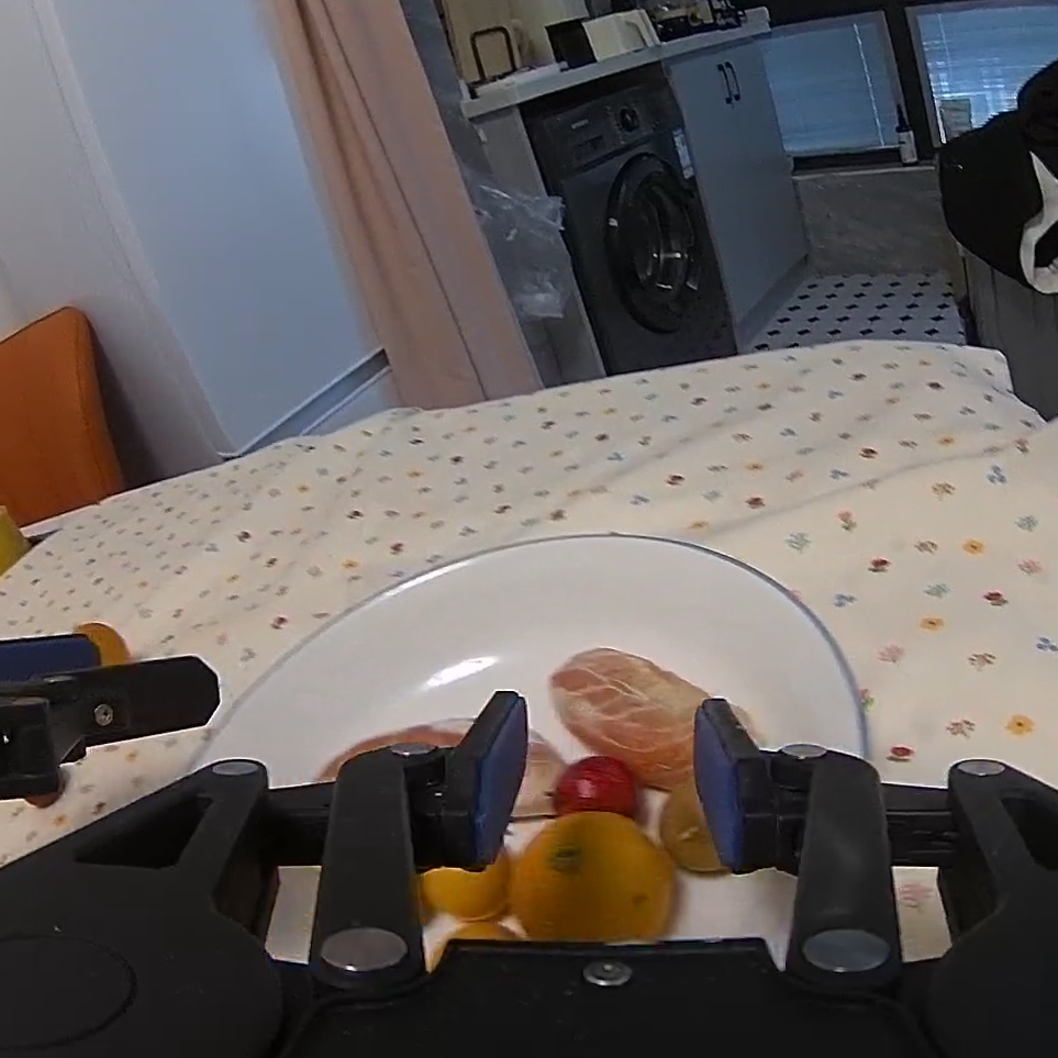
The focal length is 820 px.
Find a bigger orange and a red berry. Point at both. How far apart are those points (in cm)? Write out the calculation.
Bigger orange: at (586, 880), depth ≈ 17.4 cm
Red berry: at (598, 787), depth ≈ 20.9 cm
Difference in the image plane ≈ 1.2 cm
Depth difference = 20.9 - 17.4 = 3.5 cm
Total distance = √(difference in the image plane² + depth difference²) = √(1.2² + 3.5²) = 3.7 cm
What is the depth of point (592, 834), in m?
0.18
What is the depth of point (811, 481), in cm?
34.2
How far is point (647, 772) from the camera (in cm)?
21.7
